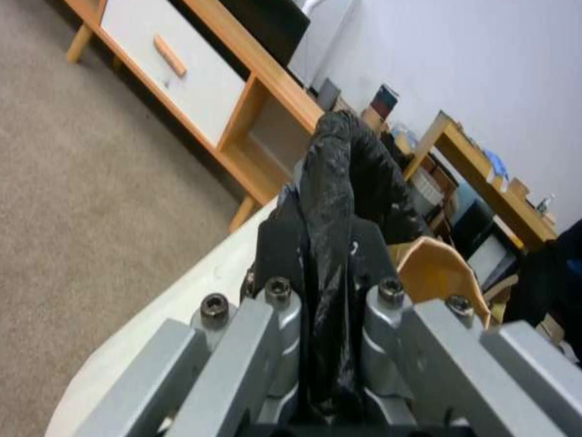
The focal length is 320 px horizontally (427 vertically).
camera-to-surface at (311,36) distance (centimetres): 341
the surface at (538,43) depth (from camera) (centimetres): 319
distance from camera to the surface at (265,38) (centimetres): 119
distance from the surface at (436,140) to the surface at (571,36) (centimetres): 165
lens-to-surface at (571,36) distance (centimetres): 311
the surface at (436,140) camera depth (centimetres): 285
